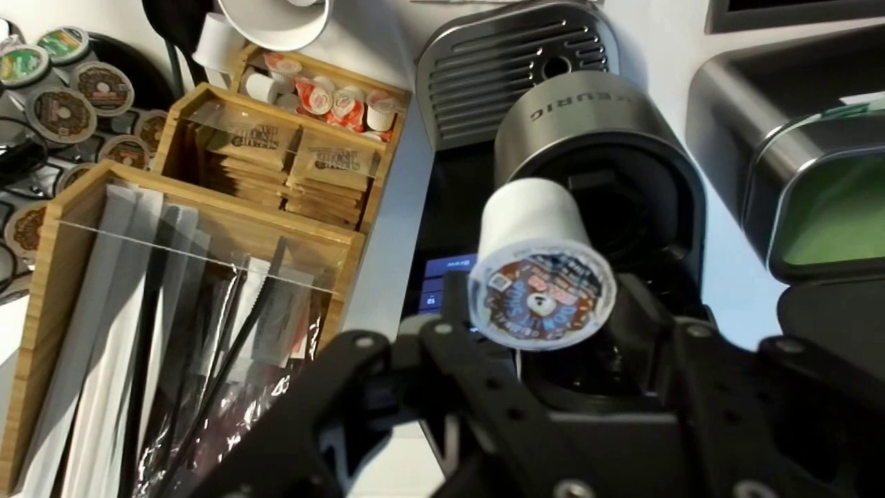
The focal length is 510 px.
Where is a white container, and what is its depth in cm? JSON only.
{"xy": [542, 289], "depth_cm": 15.6}
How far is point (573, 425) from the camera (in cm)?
9.4
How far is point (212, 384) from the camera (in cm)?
32.4
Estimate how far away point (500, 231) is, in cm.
15.8
